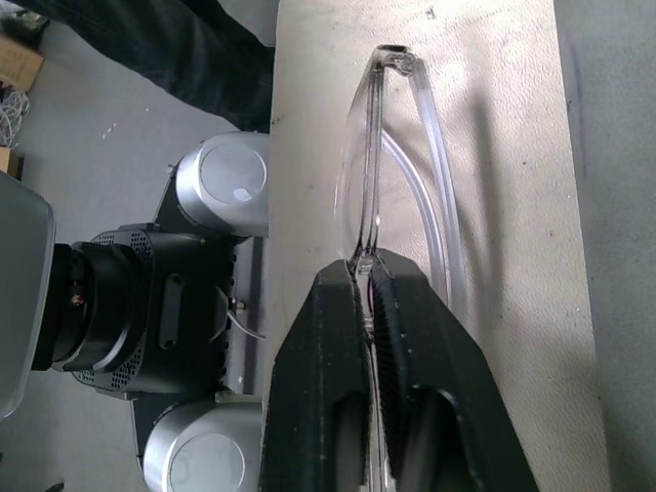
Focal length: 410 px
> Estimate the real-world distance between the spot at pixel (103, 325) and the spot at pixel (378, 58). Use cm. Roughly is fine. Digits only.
26
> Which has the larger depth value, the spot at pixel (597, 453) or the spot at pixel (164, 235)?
spot at pixel (164, 235)
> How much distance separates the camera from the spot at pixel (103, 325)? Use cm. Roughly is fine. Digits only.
27
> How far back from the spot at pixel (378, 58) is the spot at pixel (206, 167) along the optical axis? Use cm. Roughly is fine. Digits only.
24
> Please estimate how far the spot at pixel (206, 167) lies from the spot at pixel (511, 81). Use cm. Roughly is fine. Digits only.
28
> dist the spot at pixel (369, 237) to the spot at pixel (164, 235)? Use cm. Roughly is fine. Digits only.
28
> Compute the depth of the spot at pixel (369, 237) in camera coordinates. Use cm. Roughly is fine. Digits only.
10
